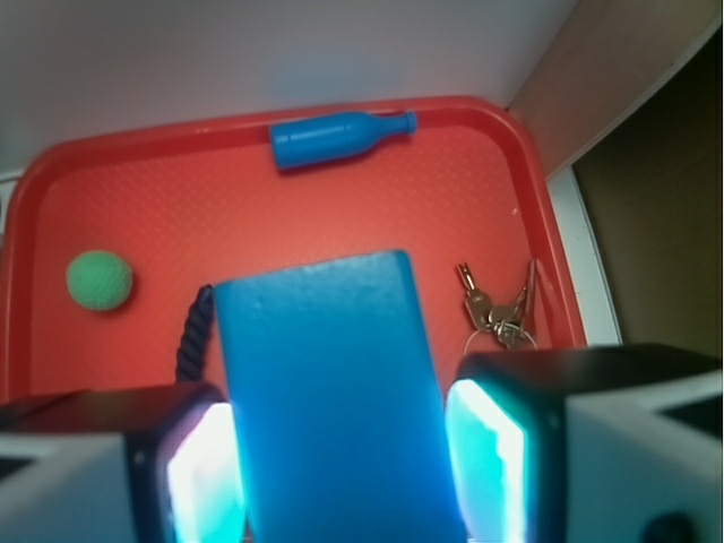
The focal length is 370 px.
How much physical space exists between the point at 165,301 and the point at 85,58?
16.7cm

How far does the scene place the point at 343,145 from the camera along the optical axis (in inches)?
10.78

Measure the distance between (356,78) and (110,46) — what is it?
163 millimetres

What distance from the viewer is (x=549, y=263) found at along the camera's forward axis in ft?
0.875

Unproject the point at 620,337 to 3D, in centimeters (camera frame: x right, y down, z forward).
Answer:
(21.1, 4.6, 27.2)

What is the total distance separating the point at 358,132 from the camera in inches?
10.74

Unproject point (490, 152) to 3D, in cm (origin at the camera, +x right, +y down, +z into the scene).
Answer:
(11.9, -10.1, 29.8)

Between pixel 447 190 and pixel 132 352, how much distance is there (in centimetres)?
26.1

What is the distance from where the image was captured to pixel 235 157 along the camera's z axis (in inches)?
11.43

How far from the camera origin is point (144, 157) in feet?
0.940

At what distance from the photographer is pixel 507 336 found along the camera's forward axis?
10.34 inches

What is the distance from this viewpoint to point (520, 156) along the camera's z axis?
28.5 centimetres

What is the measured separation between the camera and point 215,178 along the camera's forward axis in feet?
0.940

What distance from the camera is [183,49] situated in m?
0.226

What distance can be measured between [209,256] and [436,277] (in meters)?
0.167

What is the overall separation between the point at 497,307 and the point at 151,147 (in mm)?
287

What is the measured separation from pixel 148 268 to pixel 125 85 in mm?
129

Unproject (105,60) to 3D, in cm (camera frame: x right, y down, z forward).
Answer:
(-15.2, -13.8, 22.3)
